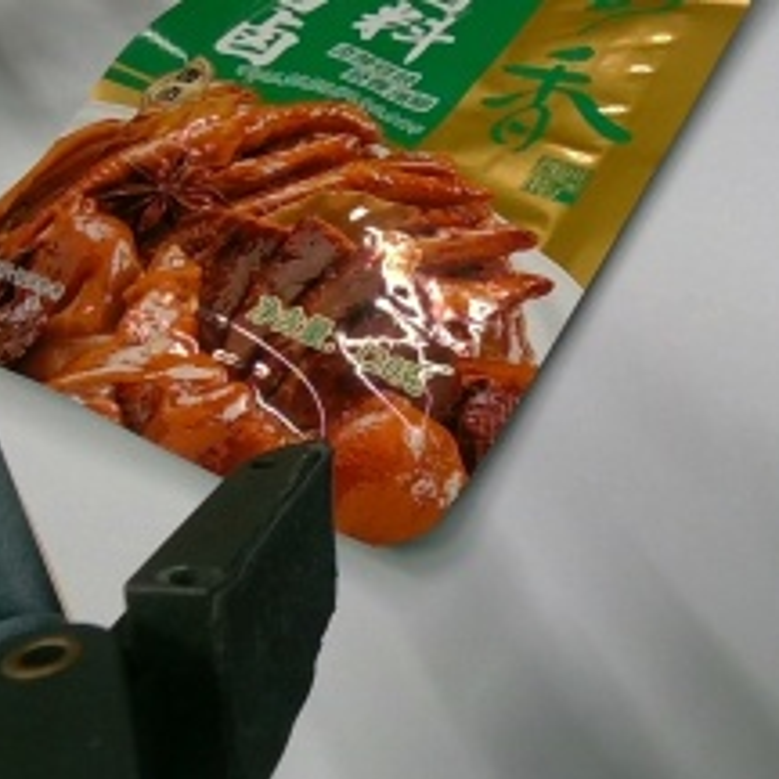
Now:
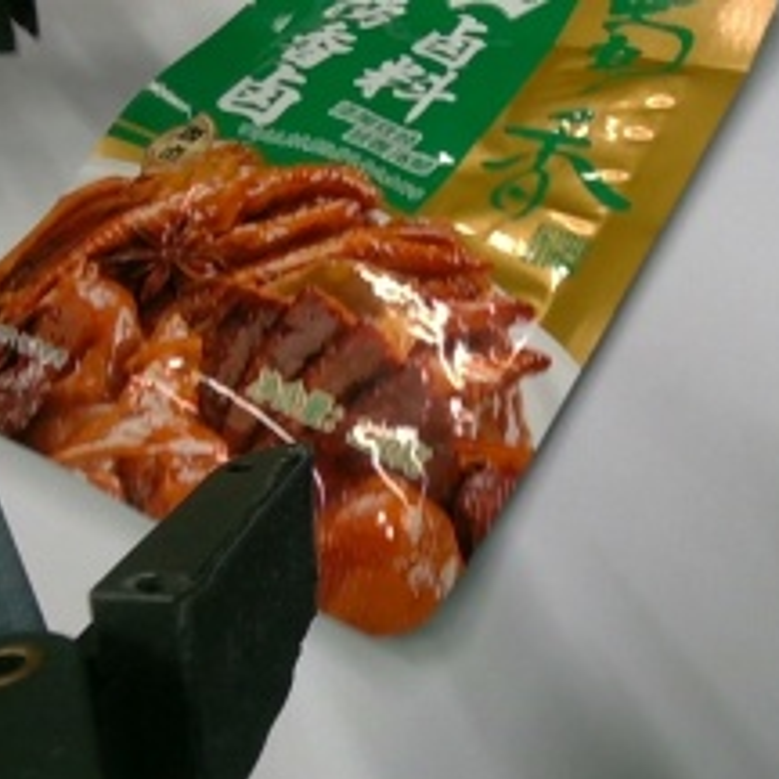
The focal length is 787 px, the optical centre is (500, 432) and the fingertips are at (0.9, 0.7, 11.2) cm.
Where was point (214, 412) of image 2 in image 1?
[213, 337]
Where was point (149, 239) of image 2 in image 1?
[146, 175]
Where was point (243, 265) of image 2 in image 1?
[241, 197]
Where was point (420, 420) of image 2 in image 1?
[421, 341]
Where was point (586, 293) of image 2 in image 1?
[587, 221]
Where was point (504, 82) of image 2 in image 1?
[504, 24]
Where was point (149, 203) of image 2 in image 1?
[146, 141]
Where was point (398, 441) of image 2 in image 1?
[399, 361]
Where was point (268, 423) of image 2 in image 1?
[268, 348]
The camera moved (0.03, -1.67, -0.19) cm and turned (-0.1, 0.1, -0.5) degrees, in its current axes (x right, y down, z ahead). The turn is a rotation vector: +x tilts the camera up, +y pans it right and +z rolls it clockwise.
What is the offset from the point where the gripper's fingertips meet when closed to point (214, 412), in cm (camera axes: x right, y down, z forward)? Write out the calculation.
Match in image 1: (213, 337)
Lens distortion: small
Corrected for the turn = (213, 337) rotated by (0.1, -0.1, 0.5) degrees = (212, 333)
Parallax in y = 333 - 412 = -79 px
Pixels from centre = 333 - 432 = -99 px
Depth = (focal length · move down - pixels from centre · move ahead) / parallax = (787 · (-1.67) - (-99) · (-0.19)) / (-79) = (-1314.29 - 18.81) / (-79) = -1333.1 / (-79) = 16.9 cm
Right of the camera = (x - centre x) · depth / focal length = (214 - 500) · 16.9 / 787 = -6.1 cm
Down from the camera = (y - centre y) · depth / focal length = (412 - 432) · 16.9 / 787 = -0.4 cm
Offset = (right, down, depth) - fingertips = (-6.1, -0.4, 16.9) - (0.9, 0.7, 11.2) = (-7.0, -1.1, 5.7) cm
Would closing now pinch that exact spot? no
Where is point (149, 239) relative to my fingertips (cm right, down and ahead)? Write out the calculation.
Match in image 1: (146, 175)
Lens distortion: small
Corrected for the turn = (146, 175) rotated by (0.1, -0.1, 0.5) degrees = (146, 170)
Parallax in y = 170 - 239 = -69 px
Pixels from centre = 170 - 432 = -262 px
Depth = (focal length · move down - pixels from centre · move ahead) / parallax = (787 · (-1.67) - (-262) · (-0.19)) / (-69) = (-1314.29 - 49.78) / (-69) = -1364.07 / (-69) = 19.8 cm
Right of the camera = (x - centre x) · depth / focal length = (149 - 500) · 19.8 / 787 = -8.8 cm
Down from the camera = (y - centre y) · depth / focal length = (239 - 432) · 19.8 / 787 = -4.9 cm
Offset = (right, down, depth) - fingertips = (-8.8, -4.9, 19.8) - (0.9, 0.7, 11.2) = (-9.7, -5.6, 8.6) cm
Would closing now pinch that exact spot? no
